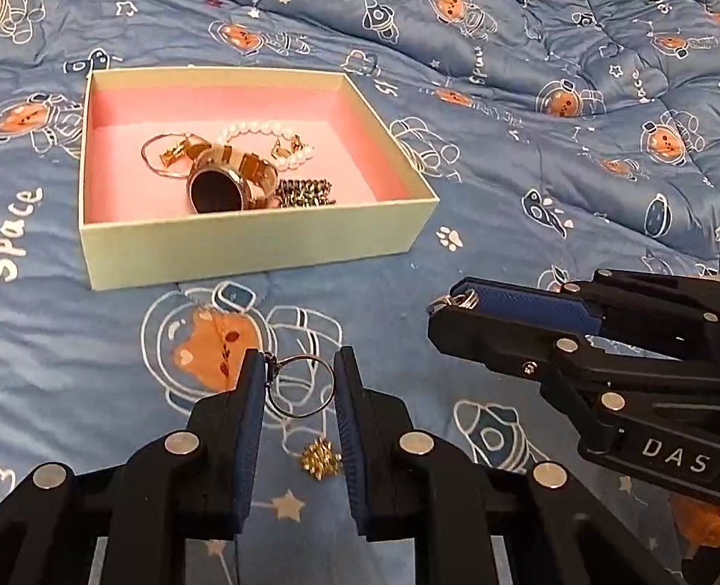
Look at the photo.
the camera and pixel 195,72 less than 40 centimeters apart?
Yes
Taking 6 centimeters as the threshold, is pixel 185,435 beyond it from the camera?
Yes
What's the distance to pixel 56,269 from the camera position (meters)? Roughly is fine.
Approx. 0.19 meters
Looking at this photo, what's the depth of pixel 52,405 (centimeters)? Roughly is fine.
Approx. 15 centimeters
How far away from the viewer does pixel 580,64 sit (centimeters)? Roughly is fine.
Approx. 57 centimeters
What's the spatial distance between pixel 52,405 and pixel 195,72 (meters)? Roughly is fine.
Approx. 0.24 meters
